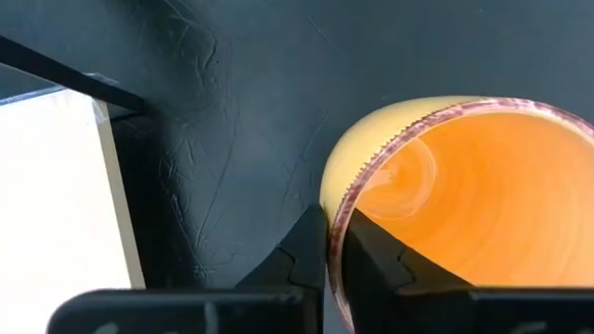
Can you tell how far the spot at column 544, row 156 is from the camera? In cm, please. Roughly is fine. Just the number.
11

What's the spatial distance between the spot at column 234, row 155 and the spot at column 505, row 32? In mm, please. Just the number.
175

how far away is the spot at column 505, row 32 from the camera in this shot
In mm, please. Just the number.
186

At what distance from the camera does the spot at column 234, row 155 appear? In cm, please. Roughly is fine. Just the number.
21

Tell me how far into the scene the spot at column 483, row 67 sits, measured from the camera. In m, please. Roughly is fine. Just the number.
0.19

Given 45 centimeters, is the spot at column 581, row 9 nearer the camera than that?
yes

